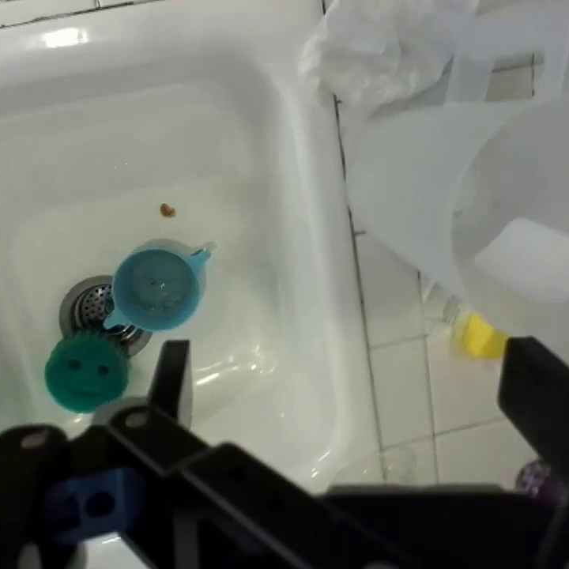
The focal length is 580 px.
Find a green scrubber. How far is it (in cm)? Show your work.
Position in the image: (85, 373)
Edge pixels: (48, 391), (122, 350)
Span in the image = √((122 − 48)² + (391 − 350)²) = 85 px
Physical span ≈ 10.0 cm
Depth = focal length × physical span / span in the image = 580 × 10.0 / 85 = 68.2 cm
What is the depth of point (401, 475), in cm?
60.4
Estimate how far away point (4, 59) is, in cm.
42.4
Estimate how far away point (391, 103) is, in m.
0.461
